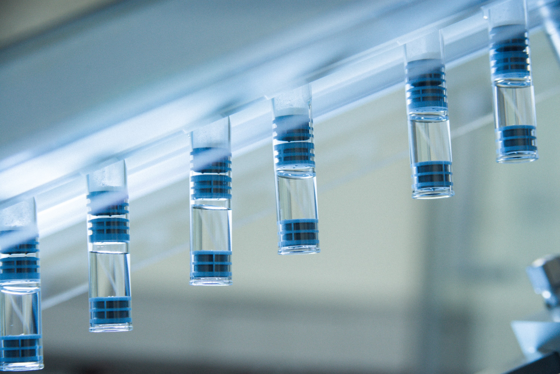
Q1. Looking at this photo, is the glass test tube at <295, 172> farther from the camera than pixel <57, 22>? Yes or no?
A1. yes

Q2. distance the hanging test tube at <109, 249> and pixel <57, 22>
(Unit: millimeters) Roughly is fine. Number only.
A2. 75

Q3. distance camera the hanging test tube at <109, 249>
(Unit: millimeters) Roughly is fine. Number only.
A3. 243

